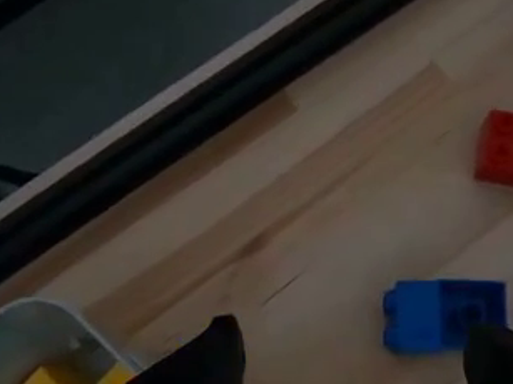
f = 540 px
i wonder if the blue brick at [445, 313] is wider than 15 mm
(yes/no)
yes
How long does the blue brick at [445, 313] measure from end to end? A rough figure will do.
about 55 mm
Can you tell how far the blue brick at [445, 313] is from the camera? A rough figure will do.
about 243 mm
